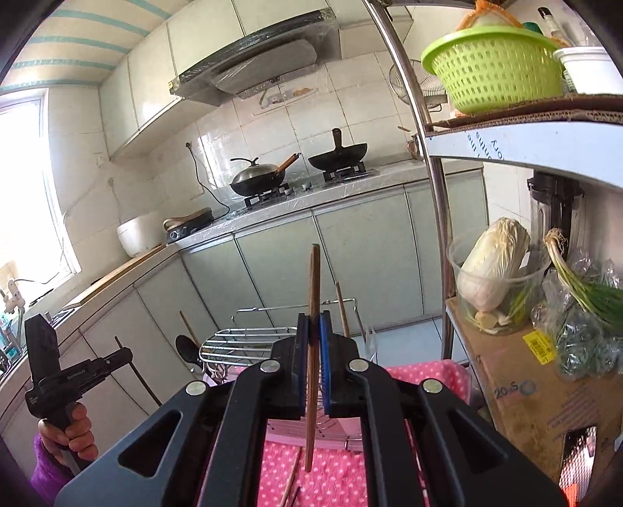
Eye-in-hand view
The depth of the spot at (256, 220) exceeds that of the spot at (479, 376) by 72.4cm.
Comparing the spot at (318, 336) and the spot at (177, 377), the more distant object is the spot at (177, 377).
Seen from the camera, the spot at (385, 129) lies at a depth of 128.2cm.
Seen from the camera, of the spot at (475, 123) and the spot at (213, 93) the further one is the spot at (213, 93).
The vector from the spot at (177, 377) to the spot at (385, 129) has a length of 180.3cm.
